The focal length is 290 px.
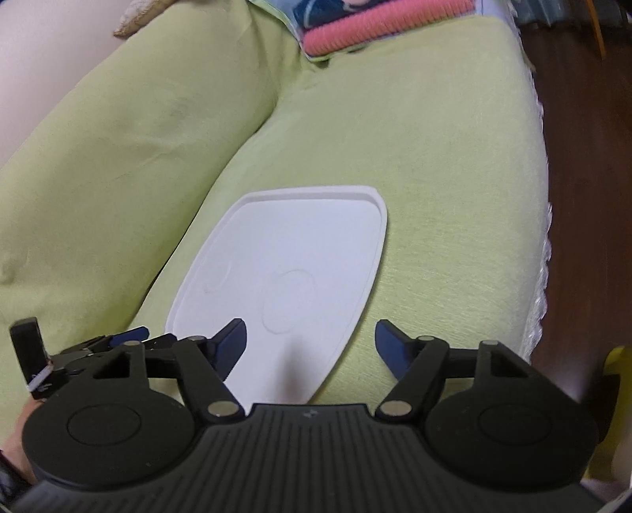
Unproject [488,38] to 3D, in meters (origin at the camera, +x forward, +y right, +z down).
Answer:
(0.315, 0.288, -0.357)

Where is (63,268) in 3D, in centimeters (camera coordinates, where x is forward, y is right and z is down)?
(40.4, -45.8, 2.2)

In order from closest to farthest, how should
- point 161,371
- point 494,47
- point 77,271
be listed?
point 161,371 → point 494,47 → point 77,271

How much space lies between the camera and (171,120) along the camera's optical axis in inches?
20.01

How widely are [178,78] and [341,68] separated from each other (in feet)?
1.19

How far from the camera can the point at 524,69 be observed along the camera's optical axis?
0.924 feet

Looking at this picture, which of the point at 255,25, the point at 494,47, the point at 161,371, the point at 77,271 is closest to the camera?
the point at 161,371

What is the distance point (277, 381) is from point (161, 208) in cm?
44.3

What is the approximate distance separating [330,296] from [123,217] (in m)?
0.45

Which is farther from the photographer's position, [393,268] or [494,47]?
[494,47]

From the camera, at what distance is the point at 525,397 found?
51 mm

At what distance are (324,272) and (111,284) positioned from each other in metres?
0.45

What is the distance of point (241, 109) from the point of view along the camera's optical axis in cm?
61.5

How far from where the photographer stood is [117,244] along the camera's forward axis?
468mm

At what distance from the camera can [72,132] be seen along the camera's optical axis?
384mm

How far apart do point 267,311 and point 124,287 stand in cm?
39.7

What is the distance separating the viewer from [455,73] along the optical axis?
289 millimetres

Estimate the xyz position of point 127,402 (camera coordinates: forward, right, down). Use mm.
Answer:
(51, -41, 33)

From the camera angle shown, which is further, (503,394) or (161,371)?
(161,371)

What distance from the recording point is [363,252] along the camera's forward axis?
22.5 cm

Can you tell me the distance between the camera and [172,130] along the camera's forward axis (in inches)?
20.16

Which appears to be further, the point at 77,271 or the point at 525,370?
the point at 77,271

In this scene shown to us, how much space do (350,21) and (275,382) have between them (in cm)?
78.6
